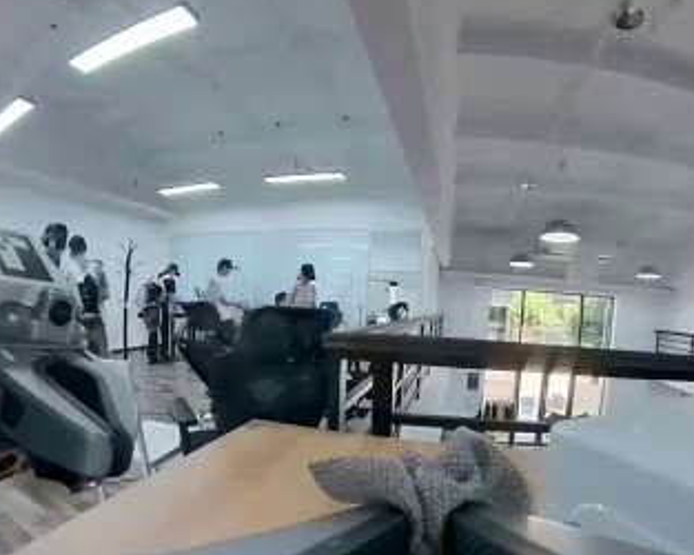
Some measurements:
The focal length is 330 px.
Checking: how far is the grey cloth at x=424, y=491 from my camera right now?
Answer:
~3.5 inches.
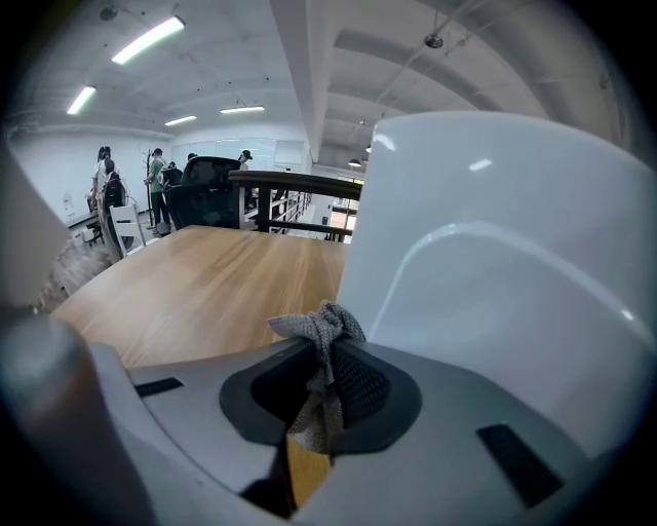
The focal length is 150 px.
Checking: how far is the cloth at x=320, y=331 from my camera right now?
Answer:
~4.0 inches.
